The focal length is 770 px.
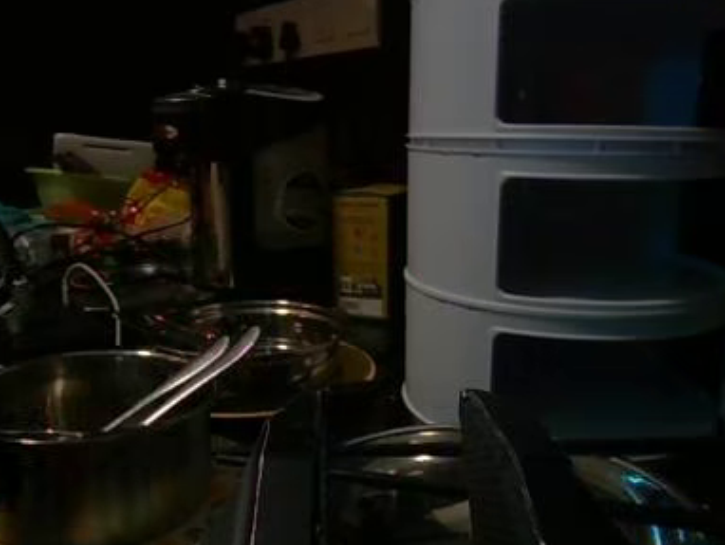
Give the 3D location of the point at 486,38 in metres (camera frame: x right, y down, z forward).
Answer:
(0.076, -0.144, 0.481)

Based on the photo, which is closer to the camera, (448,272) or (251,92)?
(448,272)

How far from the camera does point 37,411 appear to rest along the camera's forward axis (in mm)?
446

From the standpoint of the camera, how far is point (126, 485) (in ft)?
1.294

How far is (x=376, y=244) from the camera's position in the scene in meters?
0.849

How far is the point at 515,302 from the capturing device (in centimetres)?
49.5

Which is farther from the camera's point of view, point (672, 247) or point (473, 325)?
point (672, 247)

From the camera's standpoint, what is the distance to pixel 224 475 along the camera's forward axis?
469 mm

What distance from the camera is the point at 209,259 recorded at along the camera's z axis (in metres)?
0.852

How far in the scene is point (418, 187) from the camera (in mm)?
551

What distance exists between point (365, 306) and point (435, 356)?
12.69 inches

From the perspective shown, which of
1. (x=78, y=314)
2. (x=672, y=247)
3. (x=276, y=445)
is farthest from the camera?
(x=78, y=314)

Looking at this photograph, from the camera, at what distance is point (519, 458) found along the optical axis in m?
0.088

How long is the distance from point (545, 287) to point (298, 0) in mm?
675

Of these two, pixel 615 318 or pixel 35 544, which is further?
pixel 615 318

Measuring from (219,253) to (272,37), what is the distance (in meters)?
0.412

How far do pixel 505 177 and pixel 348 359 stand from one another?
251 millimetres

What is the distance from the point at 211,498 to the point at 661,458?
29.9 cm

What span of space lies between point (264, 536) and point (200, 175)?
773 millimetres

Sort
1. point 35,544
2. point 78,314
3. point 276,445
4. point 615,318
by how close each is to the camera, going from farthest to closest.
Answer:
point 78,314 > point 615,318 > point 35,544 > point 276,445

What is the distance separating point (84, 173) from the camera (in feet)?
4.408

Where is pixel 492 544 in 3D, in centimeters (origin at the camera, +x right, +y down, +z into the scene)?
(1.5, 3.2, 9.0)

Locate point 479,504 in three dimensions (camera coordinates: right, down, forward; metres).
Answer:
(0.015, 0.030, 0.099)
